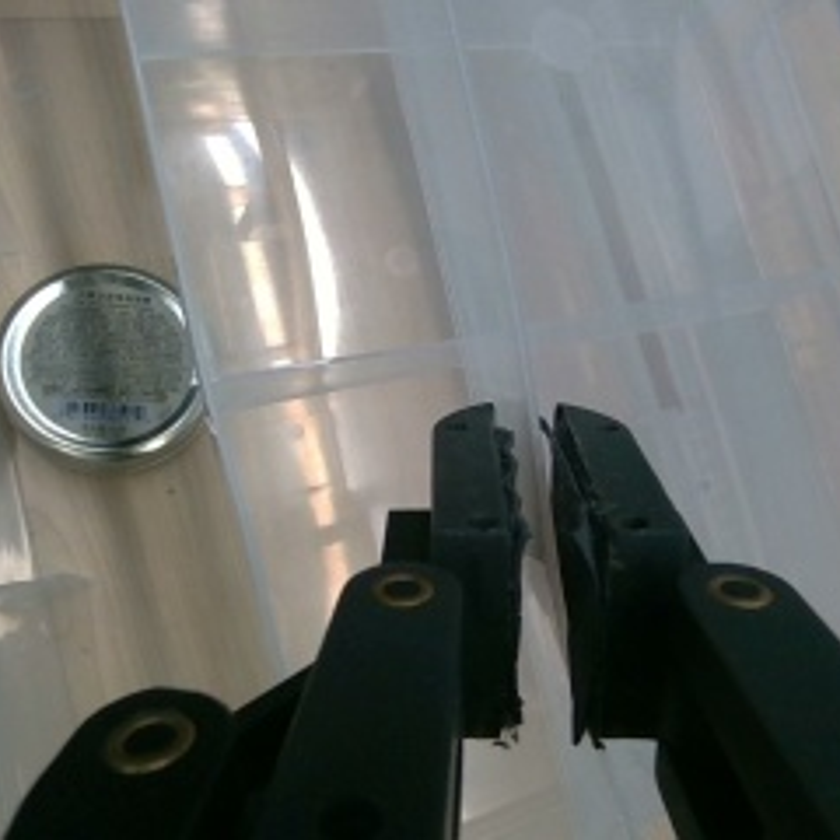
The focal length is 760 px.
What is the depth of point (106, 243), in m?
0.280
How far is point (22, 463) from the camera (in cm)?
25.5
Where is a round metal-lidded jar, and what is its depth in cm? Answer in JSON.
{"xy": [99, 386], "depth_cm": 24.5}
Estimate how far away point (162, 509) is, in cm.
26.8
